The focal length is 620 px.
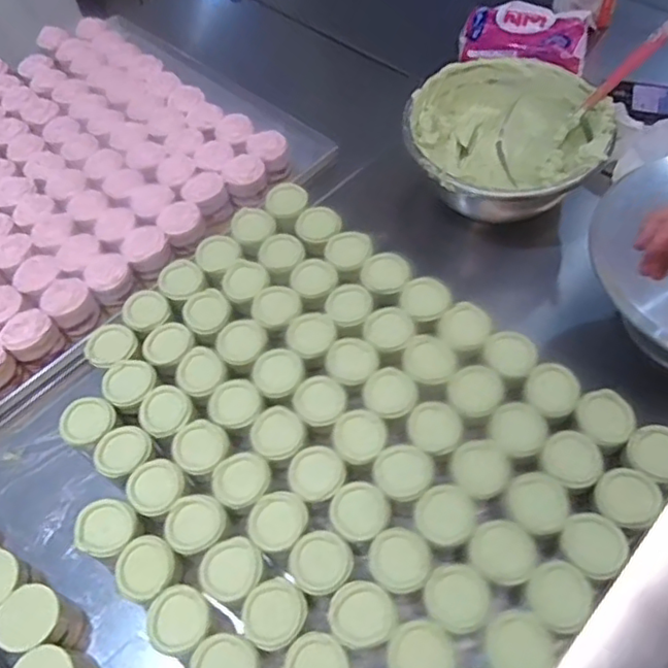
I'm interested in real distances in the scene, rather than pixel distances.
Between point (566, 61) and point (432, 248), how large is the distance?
0.368 meters

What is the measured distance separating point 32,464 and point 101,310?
0.206 meters

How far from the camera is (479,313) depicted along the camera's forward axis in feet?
2.234

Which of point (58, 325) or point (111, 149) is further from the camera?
point (111, 149)

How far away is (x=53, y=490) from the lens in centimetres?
69.2

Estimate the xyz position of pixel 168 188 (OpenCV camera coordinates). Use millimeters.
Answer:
(-227, -200, 852)

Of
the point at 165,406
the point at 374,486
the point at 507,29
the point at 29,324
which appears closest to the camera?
the point at 374,486

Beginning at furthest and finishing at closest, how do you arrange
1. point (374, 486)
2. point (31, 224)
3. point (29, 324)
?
point (31, 224) > point (29, 324) > point (374, 486)

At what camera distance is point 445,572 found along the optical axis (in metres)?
0.557

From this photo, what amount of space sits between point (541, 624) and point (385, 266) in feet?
1.322

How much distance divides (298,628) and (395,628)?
3.31 inches

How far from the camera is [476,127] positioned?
0.909m

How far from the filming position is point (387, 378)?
2.199ft

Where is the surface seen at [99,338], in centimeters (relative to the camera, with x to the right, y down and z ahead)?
(-27.2, 0.5, 72.1)

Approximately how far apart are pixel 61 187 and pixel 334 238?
0.407 metres

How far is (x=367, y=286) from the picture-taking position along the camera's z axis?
0.735 m

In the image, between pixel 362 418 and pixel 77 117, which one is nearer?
pixel 362 418

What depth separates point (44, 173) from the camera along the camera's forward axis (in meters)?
0.888

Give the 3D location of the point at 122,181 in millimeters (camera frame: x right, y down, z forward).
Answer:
(-297, -213, 870)

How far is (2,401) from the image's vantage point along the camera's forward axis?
2.456 ft

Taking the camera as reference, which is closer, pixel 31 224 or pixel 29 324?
pixel 29 324

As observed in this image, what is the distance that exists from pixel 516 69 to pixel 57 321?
696 mm

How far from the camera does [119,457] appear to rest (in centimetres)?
64.5
